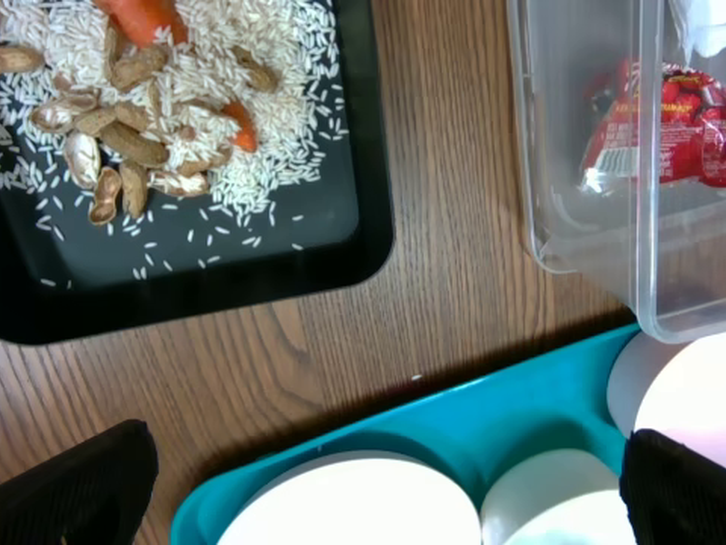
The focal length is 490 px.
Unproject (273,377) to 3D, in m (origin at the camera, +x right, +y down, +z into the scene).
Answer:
(-0.052, 0.062, 0.293)

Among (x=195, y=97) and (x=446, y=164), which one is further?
(x=446, y=164)

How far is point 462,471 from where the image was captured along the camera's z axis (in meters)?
0.341

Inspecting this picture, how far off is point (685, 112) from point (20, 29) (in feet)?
1.052

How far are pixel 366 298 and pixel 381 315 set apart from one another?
0.048 ft

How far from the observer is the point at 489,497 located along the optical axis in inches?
13.58

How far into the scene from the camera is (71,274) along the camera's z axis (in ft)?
0.834

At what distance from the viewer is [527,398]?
1.092 ft

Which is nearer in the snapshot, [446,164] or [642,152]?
[642,152]

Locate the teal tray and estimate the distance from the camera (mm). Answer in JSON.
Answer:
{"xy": [542, 411], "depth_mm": 339}

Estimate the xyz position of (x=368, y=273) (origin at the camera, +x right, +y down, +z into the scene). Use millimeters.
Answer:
(3, 0, 256)

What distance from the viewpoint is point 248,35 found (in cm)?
22.0

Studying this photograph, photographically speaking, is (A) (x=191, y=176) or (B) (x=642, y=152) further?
(A) (x=191, y=176)

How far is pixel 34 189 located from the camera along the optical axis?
0.238 metres

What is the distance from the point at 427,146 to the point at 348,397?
15.8cm

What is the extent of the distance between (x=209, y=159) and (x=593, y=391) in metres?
0.295

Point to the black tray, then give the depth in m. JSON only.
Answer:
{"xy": [285, 265], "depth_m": 0.268}

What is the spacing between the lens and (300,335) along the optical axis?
28.7 centimetres

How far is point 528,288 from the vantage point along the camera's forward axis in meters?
0.307
